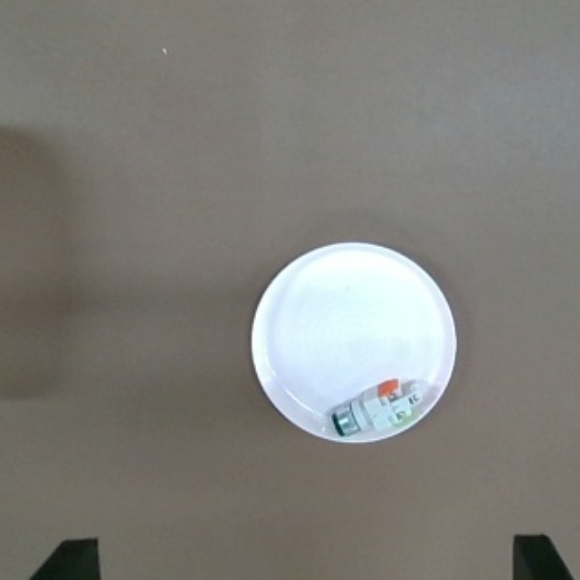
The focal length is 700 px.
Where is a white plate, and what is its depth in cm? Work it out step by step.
Location: (323, 312)
Edges: (251, 343), (455, 343)
Size in the image = 455 - 251 = 204 px
Physical size ~ 18.5 cm
Depth = focal length * physical size / size in the image = 700 * 18.5 / 204 = 63.5 cm
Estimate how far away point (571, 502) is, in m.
0.66
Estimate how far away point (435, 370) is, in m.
0.64
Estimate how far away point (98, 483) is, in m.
0.68
